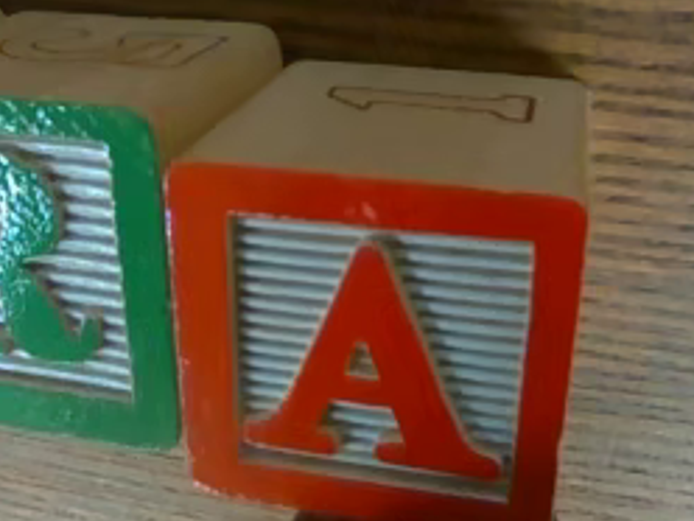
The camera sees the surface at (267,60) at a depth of 3.4 inches.
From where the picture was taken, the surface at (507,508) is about 2.8 inches away.
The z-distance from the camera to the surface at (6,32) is 3.3 inches.
